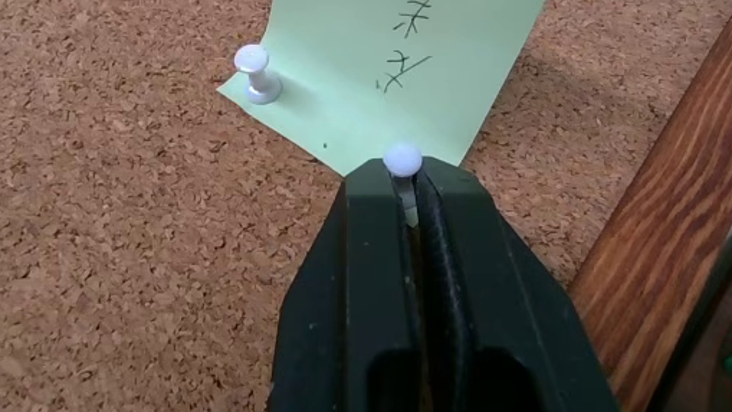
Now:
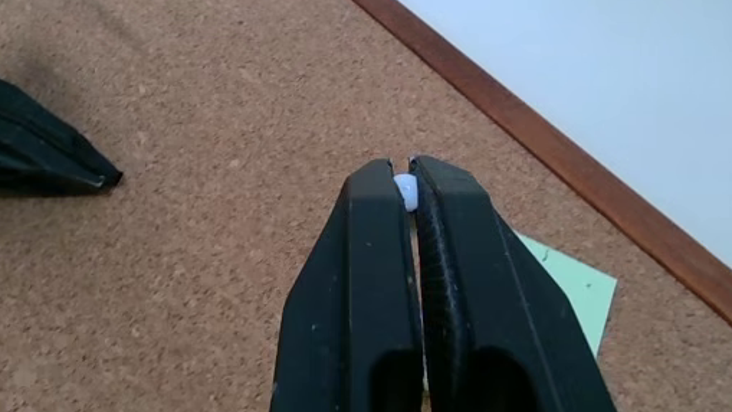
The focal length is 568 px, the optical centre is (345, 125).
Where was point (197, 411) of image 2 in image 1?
out of view
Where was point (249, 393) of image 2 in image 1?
[15, 103]
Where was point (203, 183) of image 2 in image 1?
out of view
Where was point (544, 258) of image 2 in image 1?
out of view
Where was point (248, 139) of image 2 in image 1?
out of view
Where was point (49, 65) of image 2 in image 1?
out of view
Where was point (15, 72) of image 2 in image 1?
out of view
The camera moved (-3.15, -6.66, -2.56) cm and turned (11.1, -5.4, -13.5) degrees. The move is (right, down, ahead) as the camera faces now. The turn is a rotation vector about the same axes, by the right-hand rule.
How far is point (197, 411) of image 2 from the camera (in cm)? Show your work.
In image 1: out of view, so can't triangulate
Estimated depth ≈ 14.3 cm
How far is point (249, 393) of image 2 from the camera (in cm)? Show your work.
In image 1: (15, 103)
Lens distortion: small
With the camera's turn undone = (15, 103) rotated by (-11.1, 5.4, 13.5) degrees = (84, 144)
Shift in y = 144 − 393 = -249 px
Pixels from centre = 144 − 125 = 19 px
Depth = (focal length × move down − pixels from centre × move ahead) / shift = (568 × (-6.66) − 19 × (-2.56)) / (-249) = (-3782.88 − (-48.64)) / (-249) = -3734.24 / (-249) = 15.0 cm
